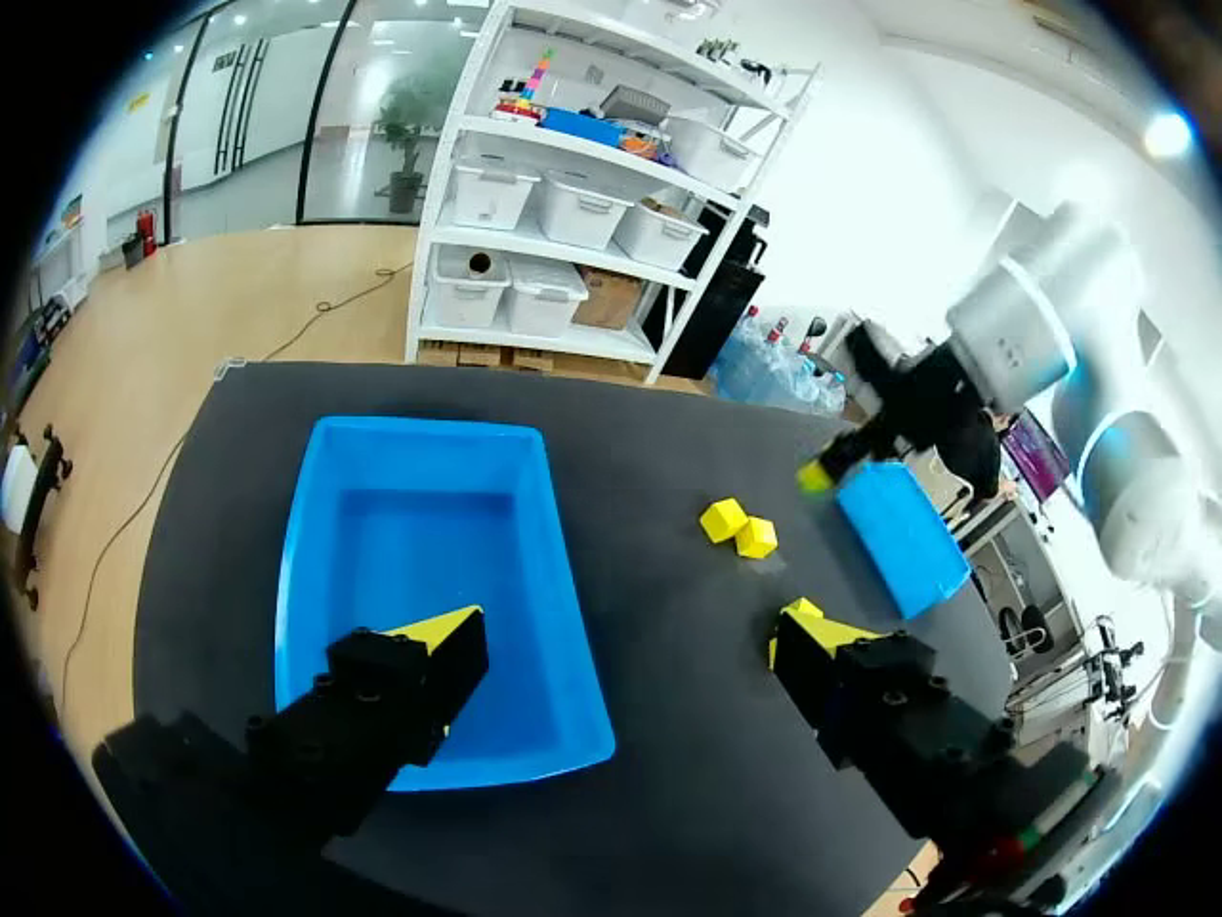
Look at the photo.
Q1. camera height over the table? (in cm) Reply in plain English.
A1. It's 27.4 centimeters up.

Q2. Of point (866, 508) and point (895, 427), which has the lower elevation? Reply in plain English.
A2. It's point (866, 508).

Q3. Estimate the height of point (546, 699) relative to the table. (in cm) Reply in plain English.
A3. It's 0.0 centimeters up.

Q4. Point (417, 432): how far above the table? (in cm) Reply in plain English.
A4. It's 6.7 centimeters up.

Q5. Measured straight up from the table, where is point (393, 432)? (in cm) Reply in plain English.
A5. It's 6.6 centimeters up.

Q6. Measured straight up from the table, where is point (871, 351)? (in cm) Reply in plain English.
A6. It's 22.9 centimeters up.

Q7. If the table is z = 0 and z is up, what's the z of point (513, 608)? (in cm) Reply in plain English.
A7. Its height is 0.0 centimeters.

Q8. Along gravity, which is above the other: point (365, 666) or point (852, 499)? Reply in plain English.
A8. It's point (365, 666).

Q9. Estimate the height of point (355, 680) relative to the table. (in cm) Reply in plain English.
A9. Its height is 18.8 centimeters.

